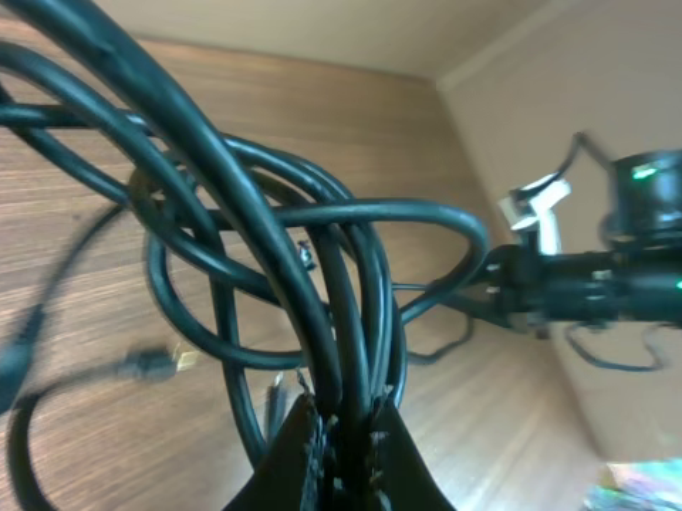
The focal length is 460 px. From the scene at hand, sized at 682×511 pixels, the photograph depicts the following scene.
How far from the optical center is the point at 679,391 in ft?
2.417

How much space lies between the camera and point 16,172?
0.350 metres

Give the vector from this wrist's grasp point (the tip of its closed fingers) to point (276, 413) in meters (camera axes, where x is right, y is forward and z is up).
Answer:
(-0.058, 0.321, -0.109)

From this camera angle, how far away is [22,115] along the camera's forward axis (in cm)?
10.0

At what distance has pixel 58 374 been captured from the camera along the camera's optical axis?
0.323m

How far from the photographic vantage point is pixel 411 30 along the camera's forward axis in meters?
0.681

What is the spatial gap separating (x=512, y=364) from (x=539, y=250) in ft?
1.362

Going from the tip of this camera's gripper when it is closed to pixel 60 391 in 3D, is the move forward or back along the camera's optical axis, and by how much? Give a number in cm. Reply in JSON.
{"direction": "forward", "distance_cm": 22.5}

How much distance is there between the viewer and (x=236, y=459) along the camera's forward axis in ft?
1.265

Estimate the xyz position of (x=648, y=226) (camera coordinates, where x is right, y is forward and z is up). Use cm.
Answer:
(22.9, 33.7, 2.2)

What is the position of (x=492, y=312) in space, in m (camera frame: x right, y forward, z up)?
(0.127, 0.384, -0.048)

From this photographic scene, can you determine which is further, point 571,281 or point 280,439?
point 571,281

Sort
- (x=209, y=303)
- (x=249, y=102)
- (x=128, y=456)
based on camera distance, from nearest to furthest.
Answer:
(x=128, y=456) → (x=209, y=303) → (x=249, y=102)

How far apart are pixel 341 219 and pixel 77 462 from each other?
0.314 meters

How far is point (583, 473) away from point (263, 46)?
2.719 ft

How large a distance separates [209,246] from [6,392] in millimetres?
291

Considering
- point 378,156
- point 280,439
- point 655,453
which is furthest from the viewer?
point 655,453

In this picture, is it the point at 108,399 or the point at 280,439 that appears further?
the point at 108,399

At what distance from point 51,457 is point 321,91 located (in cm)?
52.2

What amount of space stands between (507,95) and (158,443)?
77.4cm

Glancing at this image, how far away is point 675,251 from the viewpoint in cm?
32.9

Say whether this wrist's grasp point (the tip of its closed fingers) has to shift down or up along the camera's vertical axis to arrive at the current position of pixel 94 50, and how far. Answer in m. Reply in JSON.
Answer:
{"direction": "up", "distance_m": 0.060}

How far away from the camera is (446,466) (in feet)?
1.807

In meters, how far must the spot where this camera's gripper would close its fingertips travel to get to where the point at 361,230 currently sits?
0.041

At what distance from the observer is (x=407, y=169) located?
0.717m

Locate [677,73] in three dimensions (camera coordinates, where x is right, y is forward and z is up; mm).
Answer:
(487, 655, 265)

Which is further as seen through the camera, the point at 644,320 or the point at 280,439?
the point at 644,320
